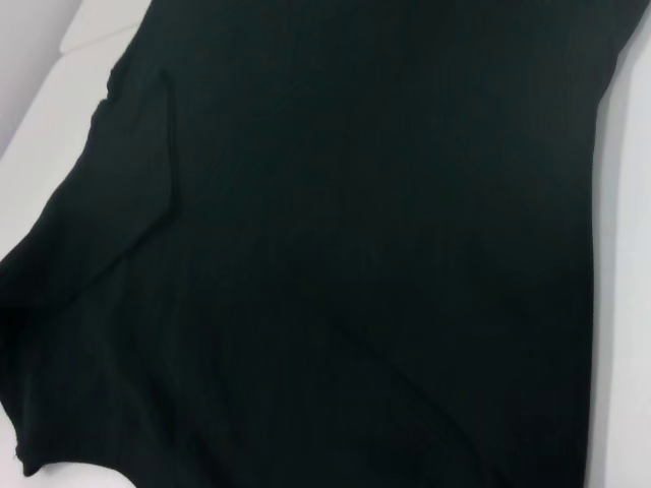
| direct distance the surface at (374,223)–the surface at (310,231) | 0.042 meters |
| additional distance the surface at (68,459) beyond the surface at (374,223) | 0.075 meters |
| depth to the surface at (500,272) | 0.251 meters |
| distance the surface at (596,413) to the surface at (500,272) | 0.064 meters |
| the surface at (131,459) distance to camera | 0.343 meters |
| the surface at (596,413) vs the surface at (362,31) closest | the surface at (596,413) |
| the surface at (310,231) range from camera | 0.331 meters |
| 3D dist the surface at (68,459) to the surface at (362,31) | 0.317 meters |
